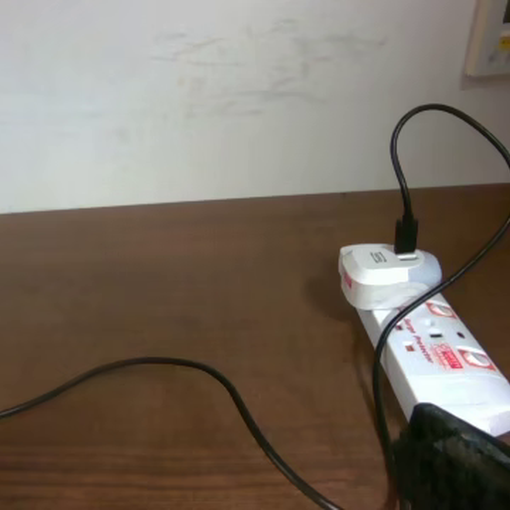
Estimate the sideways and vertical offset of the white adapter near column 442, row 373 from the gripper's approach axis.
right 16.2 centimeters / down 12.0 centimeters
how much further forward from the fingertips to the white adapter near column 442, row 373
16.4 centimeters
